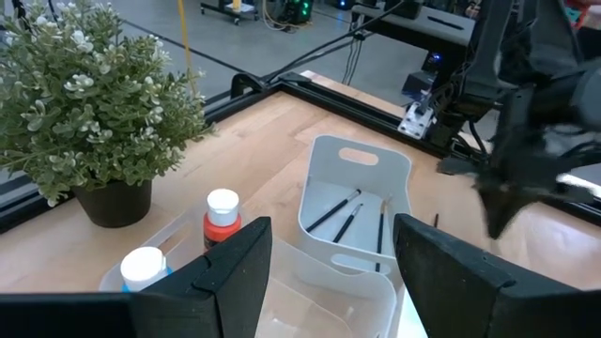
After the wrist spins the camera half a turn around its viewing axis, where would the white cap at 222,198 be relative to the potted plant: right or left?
left
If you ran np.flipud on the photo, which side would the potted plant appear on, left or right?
left
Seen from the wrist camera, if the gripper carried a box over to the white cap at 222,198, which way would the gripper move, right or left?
left
